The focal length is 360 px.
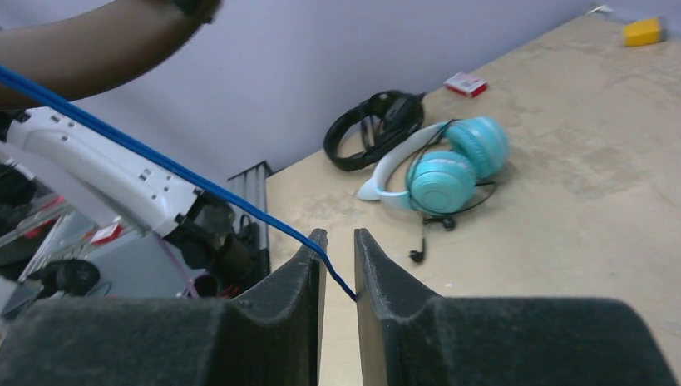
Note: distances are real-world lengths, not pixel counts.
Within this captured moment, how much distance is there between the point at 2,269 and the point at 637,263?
189.2 cm

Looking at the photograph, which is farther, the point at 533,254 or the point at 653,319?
the point at 533,254

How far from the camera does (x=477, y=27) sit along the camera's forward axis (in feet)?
2.302

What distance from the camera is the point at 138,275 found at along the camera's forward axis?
0.687m

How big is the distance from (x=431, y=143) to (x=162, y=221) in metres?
0.412

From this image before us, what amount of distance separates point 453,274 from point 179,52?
22.83 inches

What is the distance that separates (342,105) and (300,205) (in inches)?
9.40

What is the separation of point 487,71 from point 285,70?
0.383 meters

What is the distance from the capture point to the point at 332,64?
0.693 meters

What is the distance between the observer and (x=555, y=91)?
1.852ft

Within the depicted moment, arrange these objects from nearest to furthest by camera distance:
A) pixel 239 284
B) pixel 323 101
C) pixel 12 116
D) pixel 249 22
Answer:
pixel 12 116 → pixel 239 284 → pixel 249 22 → pixel 323 101

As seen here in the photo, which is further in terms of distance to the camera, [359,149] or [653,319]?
[359,149]

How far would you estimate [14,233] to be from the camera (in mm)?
1302

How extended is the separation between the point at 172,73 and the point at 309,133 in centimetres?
28.0

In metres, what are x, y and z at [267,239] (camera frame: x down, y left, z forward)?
(0.079, 0.124, 0.614)

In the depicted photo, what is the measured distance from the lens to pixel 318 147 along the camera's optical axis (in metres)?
0.791

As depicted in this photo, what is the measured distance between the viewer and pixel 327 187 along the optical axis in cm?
64.4

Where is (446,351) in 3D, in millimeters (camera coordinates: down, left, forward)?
(15, -10, 34)

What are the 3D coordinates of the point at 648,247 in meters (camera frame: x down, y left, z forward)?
(0.053, -0.301, 0.345)

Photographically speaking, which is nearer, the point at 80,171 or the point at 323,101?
the point at 80,171

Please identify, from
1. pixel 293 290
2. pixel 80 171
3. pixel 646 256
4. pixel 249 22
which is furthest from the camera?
pixel 249 22

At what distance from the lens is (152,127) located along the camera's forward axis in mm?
703

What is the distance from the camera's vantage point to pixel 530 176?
467mm
